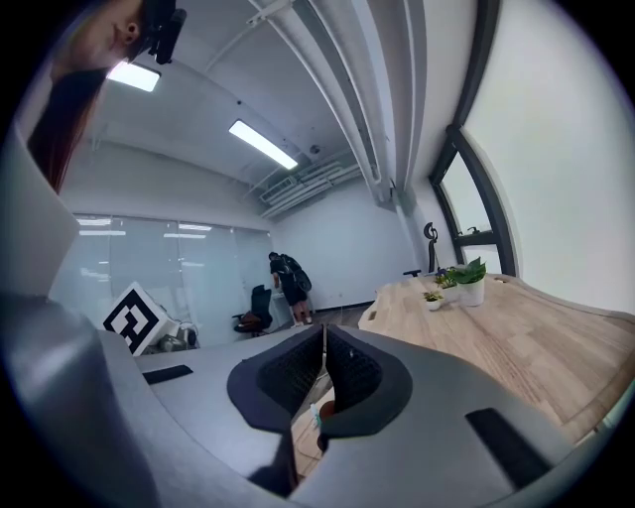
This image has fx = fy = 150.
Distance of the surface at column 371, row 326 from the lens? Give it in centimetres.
I'd estimate 60.0 centimetres.

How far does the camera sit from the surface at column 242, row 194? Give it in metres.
Estimated at 3.208 metres.

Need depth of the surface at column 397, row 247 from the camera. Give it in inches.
108.2 inches, roughly.

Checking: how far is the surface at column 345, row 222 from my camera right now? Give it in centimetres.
Depth: 318.4 centimetres.

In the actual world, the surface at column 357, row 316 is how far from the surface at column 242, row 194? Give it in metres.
Best guess: 3.683 metres.

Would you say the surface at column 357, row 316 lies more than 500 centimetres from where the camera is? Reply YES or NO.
NO

